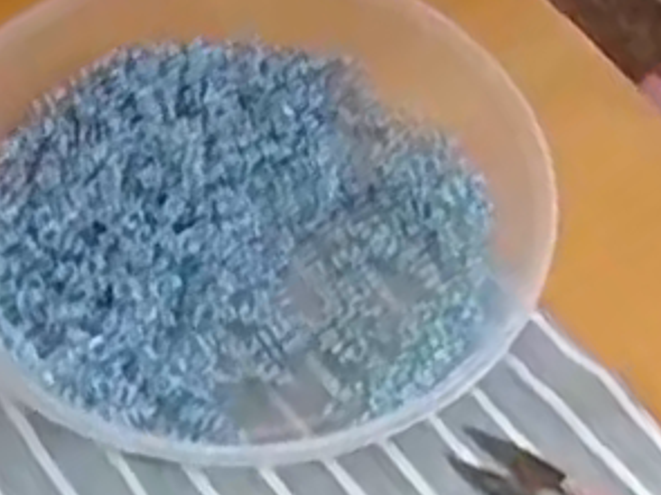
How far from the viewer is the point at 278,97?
20.39 inches

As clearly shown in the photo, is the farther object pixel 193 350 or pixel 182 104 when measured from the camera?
pixel 182 104

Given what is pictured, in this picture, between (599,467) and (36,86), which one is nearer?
(599,467)

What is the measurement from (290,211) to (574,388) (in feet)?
0.401

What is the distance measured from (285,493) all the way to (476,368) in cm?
7.9

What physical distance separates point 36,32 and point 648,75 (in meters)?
0.338

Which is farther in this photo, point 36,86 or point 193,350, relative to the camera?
point 36,86

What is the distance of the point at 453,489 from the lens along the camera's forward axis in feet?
1.452

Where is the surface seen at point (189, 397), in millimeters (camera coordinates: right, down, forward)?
(-49, 51, 436)

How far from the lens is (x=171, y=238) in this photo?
0.466 meters

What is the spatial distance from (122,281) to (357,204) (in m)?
0.097

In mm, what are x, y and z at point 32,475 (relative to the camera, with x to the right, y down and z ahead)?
(-101, 78, 429)

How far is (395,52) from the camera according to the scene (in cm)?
50.4

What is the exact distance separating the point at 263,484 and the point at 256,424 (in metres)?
0.020

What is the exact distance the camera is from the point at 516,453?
1.483 feet

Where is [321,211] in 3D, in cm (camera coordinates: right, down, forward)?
(-0.4, -1.4, 48.9)

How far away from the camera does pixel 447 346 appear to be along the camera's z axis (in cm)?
45.4

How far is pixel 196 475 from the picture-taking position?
434 millimetres

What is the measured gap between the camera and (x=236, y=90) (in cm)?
51.6

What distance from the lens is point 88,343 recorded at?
0.439 metres

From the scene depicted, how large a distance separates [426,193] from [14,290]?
0.161 m
